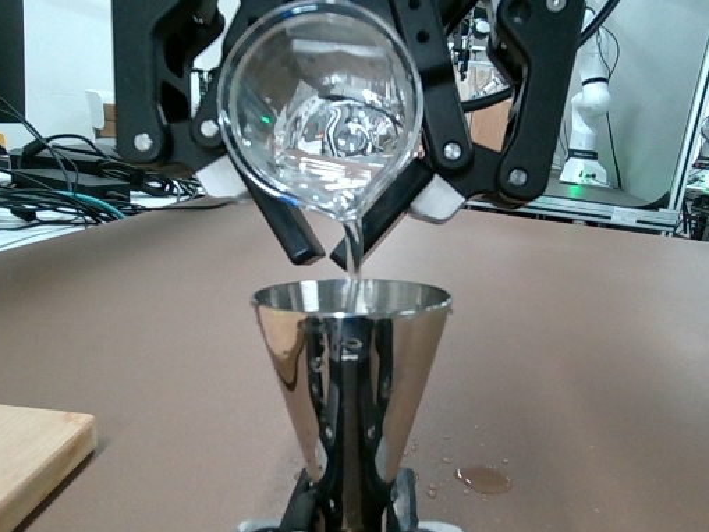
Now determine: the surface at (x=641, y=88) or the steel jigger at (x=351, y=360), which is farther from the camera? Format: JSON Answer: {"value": "surface at (x=641, y=88)"}
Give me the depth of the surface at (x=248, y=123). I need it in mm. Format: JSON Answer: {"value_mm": 152}
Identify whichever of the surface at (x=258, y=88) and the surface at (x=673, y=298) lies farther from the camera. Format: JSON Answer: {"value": "surface at (x=673, y=298)"}
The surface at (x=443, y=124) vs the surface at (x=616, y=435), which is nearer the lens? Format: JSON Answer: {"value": "surface at (x=443, y=124)"}
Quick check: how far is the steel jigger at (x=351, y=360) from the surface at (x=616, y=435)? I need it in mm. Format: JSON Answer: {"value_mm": 283}
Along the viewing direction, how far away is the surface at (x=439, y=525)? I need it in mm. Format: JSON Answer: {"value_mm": 221}
